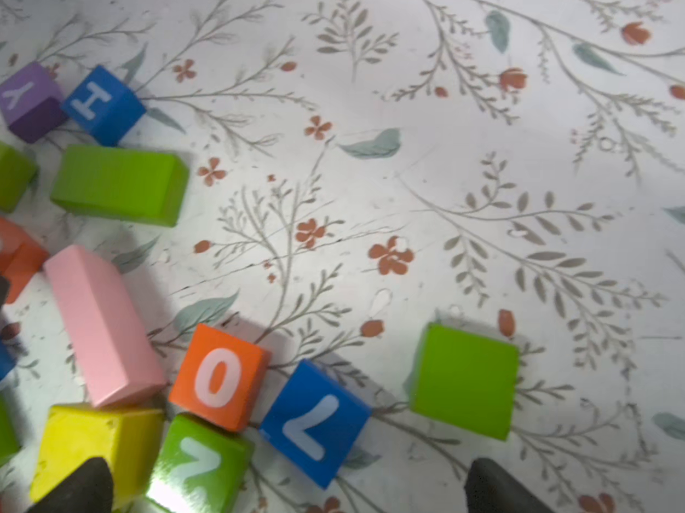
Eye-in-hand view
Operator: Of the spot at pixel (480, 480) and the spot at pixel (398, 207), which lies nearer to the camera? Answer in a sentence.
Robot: That's the spot at pixel (480, 480).
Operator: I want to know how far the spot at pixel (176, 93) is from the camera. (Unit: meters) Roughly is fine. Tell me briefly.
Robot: Roughly 0.19 m.
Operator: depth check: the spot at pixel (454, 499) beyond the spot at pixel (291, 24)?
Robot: no
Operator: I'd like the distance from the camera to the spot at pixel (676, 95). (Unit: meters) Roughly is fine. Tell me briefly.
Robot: Estimated at 0.18 m.
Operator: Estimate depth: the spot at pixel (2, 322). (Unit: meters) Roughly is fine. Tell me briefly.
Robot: Roughly 0.16 m from the viewpoint.
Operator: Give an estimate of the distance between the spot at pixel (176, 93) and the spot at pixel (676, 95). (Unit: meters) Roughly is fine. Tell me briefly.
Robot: About 0.23 m.
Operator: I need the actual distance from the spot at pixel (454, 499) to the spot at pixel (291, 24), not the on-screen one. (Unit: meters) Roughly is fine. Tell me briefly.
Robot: Approximately 0.22 m.
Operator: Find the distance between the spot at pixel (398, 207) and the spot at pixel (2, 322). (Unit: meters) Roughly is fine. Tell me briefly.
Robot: approx 0.20 m
